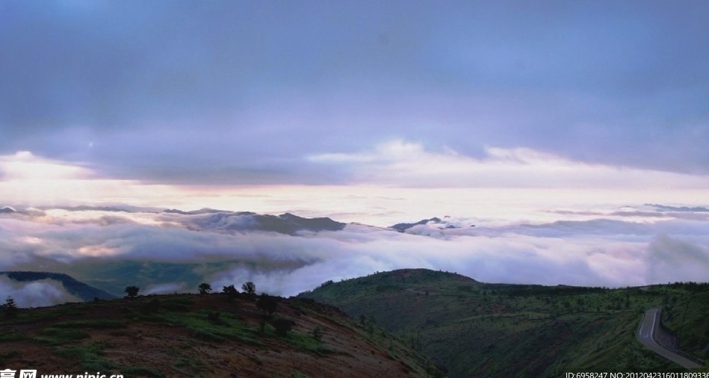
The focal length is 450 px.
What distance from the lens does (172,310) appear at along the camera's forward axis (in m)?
42.9

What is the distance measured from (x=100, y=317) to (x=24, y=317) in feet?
18.0

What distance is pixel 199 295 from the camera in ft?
181

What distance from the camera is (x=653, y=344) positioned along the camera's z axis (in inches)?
2143

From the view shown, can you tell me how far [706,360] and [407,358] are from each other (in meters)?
31.8

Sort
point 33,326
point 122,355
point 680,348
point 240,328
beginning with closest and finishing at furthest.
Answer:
point 122,355
point 33,326
point 240,328
point 680,348

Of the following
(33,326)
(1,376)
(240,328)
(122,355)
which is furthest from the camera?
(240,328)

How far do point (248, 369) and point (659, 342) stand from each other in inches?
2010

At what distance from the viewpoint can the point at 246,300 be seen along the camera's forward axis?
56.9m

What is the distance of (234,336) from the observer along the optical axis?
37.1m

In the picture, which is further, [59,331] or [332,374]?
[332,374]

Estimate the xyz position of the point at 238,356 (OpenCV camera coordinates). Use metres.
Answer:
(-8.35, 12.09, 32.43)

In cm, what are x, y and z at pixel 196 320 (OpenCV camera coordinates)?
(-1404, 1170, 3981)

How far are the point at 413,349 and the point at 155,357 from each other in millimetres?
58299

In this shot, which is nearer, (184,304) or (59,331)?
(59,331)

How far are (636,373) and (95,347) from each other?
156 feet

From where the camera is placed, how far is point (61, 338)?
2815cm

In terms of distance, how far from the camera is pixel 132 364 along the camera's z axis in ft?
84.1

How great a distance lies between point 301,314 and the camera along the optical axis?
59.4 m

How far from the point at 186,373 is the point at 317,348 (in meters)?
17.5

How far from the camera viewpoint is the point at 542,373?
73.5 meters

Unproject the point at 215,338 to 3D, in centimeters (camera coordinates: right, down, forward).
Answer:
(-1094, 1174, 3539)

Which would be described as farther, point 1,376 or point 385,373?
point 385,373
